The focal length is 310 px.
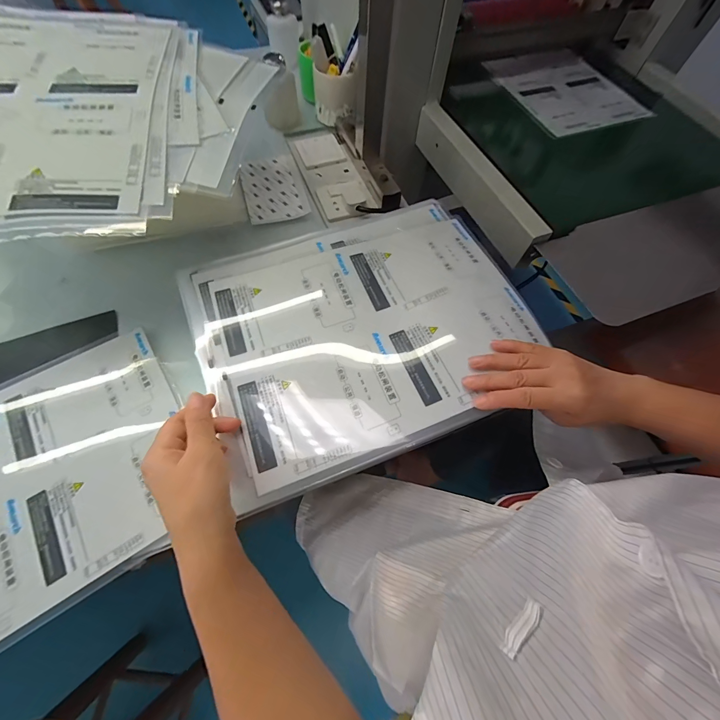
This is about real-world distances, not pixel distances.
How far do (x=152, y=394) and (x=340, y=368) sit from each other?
0.834 feet

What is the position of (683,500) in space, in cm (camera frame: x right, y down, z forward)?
(23.2, 10.1, 22.6)

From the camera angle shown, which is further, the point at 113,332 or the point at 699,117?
the point at 699,117

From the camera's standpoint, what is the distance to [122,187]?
0.336 metres

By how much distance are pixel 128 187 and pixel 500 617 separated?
50.1 centimetres

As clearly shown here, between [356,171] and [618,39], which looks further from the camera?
[618,39]

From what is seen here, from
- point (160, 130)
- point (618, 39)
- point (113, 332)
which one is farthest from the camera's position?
point (618, 39)

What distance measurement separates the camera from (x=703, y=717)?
0.120 m

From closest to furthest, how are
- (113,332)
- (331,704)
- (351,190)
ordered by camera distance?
1. (331,704)
2. (113,332)
3. (351,190)

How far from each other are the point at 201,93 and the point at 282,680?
616 millimetres

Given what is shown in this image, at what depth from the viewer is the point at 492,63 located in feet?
2.579

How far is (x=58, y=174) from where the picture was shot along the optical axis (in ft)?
1.093

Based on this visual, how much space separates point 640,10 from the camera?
772 millimetres

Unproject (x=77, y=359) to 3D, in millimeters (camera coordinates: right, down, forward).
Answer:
(-384, -1, 428)

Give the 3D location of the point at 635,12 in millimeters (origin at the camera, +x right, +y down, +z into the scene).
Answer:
(672, -850, 769)

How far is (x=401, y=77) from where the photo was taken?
68.8 cm

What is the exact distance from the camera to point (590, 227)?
1.812 ft

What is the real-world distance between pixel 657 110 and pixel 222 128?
0.991 metres

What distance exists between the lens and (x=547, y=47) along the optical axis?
80.8cm

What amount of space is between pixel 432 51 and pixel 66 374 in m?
0.853

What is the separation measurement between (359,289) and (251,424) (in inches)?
8.21

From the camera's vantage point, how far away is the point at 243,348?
0.367 m

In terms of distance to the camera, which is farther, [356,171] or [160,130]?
[356,171]
